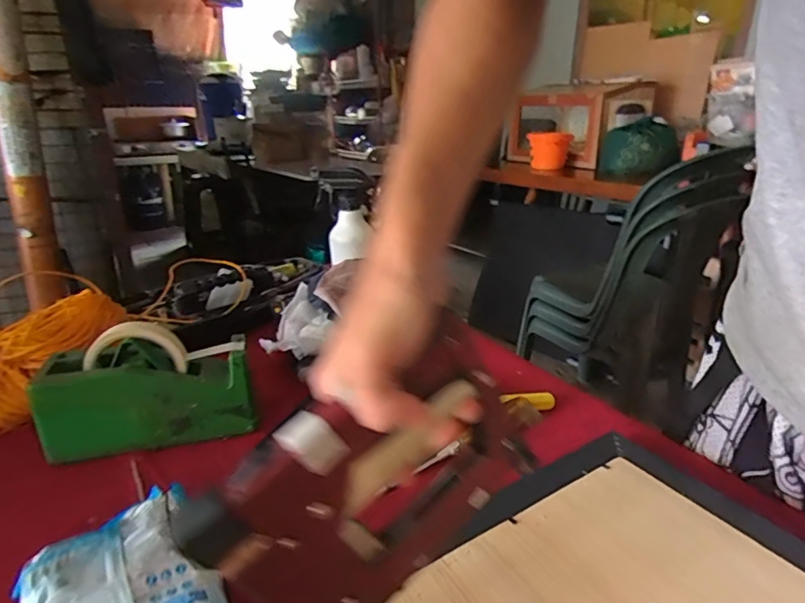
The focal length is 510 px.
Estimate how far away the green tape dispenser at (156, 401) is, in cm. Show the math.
Opposite edges: (31, 413), (250, 376)
Actual size ~ 23.3 cm
Apparent size = sqrt((250 - 31)**2 + (413 - 376)**2) = 222 px
Depth = focal length * actual size / apparent size = 510 * 23.3 / 222 = 53.5 cm
